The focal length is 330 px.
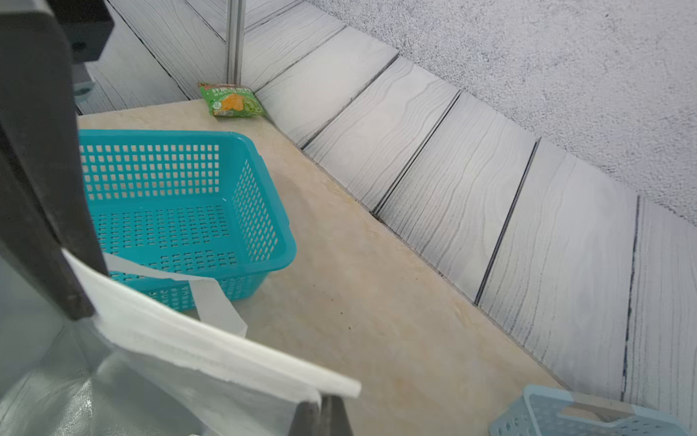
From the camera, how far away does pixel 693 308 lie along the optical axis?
1.572 feet

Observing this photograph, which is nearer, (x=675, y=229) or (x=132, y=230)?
(x=132, y=230)

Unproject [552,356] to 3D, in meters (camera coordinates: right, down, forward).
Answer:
(0.284, 0.183, 0.499)

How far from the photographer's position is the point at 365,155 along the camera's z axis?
0.626 m

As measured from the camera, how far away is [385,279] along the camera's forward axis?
20.60 inches

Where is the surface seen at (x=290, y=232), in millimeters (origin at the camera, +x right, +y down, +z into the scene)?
(-72, 17, 386)

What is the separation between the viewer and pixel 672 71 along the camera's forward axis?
0.463m

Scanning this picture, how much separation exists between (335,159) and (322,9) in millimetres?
271

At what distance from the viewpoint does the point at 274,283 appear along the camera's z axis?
45.3 centimetres

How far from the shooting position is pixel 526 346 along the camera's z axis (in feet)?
1.713

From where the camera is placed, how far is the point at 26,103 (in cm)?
7.3

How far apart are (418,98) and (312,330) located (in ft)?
1.219

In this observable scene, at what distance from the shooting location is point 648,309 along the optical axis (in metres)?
0.477

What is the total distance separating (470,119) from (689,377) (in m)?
0.398

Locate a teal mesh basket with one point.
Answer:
(177, 212)

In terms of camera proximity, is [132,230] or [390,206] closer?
[132,230]

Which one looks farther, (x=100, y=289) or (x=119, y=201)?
(x=119, y=201)

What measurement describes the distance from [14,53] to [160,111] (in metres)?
0.691
